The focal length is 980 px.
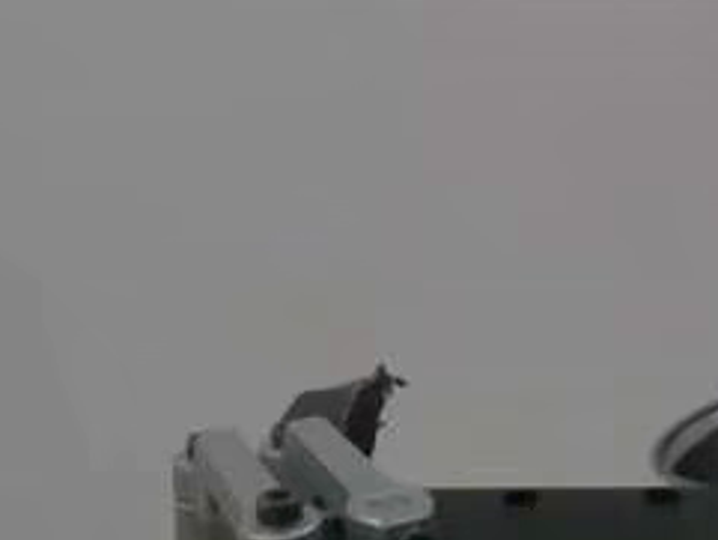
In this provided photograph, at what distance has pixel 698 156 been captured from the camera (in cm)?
66.1

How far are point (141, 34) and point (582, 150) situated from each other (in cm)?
31.6

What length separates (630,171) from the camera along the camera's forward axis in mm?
666

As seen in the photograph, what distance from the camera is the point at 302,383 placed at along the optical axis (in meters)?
0.699

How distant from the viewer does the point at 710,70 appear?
657mm

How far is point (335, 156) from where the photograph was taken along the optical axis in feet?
2.258

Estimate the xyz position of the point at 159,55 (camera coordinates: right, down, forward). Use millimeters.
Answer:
(-135, -149, 696)

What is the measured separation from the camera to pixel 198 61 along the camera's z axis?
27.31 inches

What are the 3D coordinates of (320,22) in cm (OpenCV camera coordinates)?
(-2.6, -17.3, 68.4)

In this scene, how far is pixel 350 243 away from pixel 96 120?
0.631 ft

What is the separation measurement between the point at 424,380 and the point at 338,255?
4.12 inches

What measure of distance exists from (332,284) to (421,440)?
12.3 cm

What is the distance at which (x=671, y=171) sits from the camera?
66.3 centimetres

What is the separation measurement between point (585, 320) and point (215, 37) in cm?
32.3

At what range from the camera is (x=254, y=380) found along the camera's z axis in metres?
0.703

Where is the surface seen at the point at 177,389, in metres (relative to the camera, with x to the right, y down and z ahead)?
(-0.119, 0.079, 0.708)

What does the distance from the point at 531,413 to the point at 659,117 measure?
0.224 meters

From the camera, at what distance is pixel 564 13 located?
66.7 cm
